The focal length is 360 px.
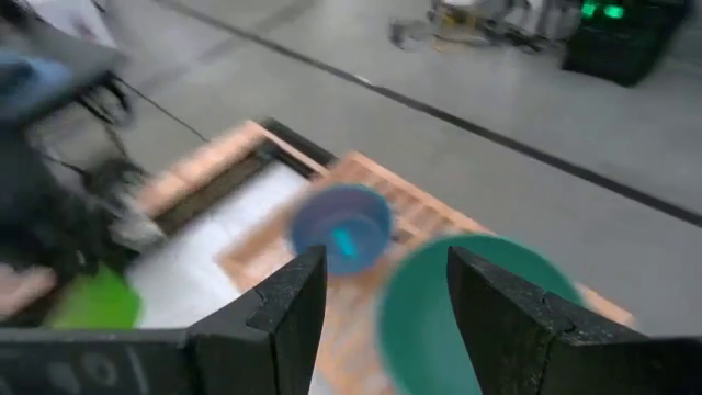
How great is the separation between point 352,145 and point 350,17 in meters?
1.636

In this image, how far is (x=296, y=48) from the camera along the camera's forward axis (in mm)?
2755

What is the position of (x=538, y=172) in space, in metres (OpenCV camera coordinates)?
(0.955, -0.135, 1.831)

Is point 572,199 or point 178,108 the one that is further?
point 178,108

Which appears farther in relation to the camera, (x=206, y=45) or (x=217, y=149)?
(x=206, y=45)

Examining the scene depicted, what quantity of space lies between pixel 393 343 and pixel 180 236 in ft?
1.917

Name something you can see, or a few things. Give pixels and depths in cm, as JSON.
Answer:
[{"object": "teal bowl", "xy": [429, 317], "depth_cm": 30.6}]

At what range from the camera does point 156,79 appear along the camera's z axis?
2.609 metres

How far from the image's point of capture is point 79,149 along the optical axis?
209.6cm

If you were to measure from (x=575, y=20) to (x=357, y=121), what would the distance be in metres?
1.614

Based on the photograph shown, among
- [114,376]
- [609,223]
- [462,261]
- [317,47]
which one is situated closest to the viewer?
[114,376]

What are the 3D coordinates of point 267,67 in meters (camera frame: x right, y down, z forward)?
(-0.655, -0.976, 2.613)

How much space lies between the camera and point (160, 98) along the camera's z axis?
2.435 metres

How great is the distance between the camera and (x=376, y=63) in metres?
2.559

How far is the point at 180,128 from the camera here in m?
2.188

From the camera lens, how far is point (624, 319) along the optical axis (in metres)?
0.357

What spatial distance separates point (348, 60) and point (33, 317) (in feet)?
7.904

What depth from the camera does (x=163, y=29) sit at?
3202 millimetres
